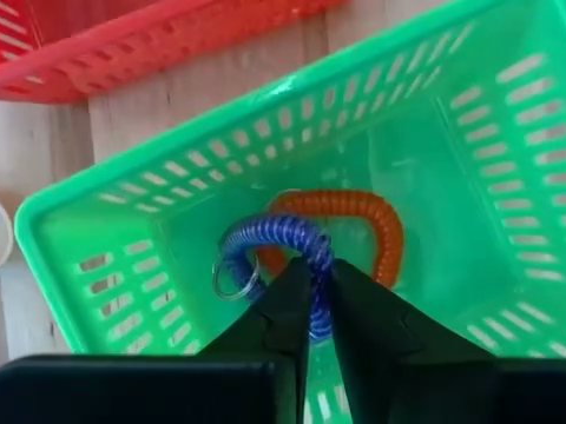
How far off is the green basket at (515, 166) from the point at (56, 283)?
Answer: Approx. 144mm.
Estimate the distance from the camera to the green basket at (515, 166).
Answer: Approx. 128mm.
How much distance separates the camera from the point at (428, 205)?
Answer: Approx. 151mm.
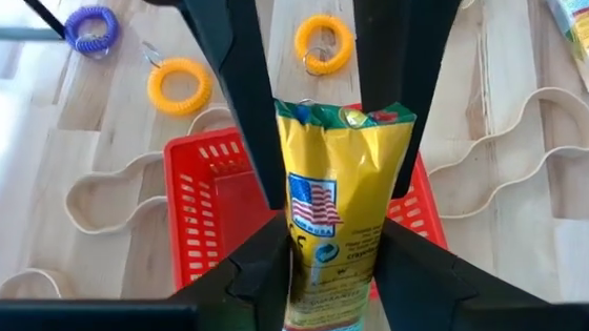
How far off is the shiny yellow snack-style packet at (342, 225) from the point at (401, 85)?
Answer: Approx. 37mm.
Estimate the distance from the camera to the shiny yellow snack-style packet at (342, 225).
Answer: Approx. 81mm.
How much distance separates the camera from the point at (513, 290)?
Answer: Approx. 61mm.
